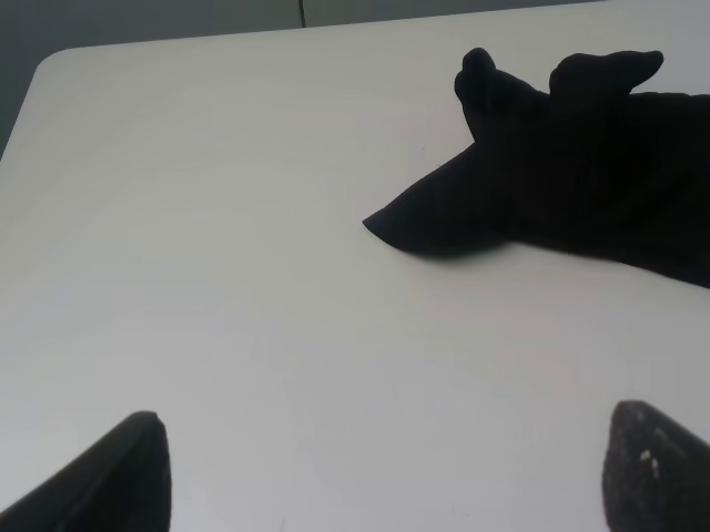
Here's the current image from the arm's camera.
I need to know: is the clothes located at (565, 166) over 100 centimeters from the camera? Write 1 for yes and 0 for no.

0

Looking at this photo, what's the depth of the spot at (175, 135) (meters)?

Around 0.579 meters.

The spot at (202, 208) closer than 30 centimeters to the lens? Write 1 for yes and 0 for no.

0

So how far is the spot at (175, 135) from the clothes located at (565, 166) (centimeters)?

Around 32.1 centimeters.

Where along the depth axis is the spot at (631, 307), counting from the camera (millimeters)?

Around 443 millimeters.

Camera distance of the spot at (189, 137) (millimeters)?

Around 576 millimeters.

